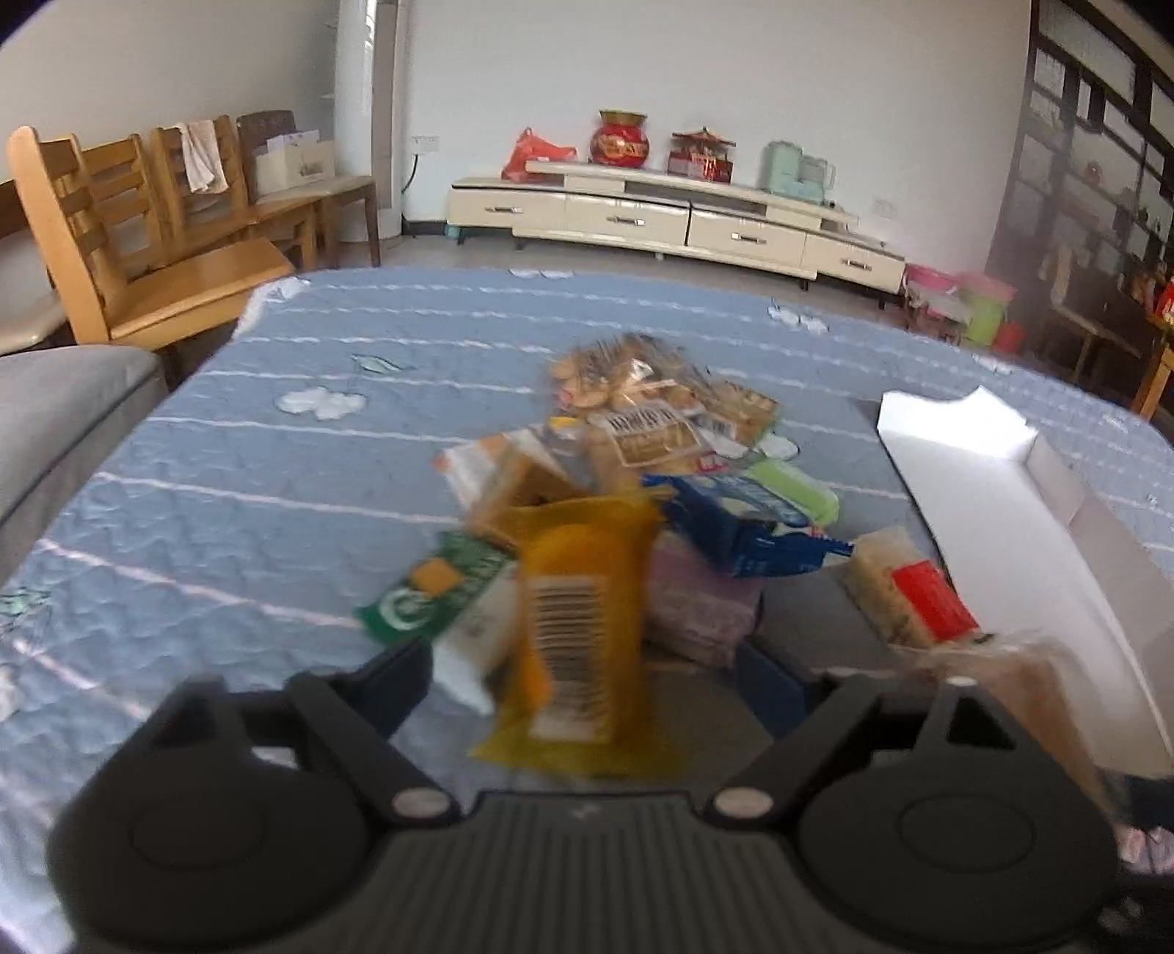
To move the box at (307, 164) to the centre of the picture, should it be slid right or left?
right

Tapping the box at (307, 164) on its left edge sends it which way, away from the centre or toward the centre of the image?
toward the centre

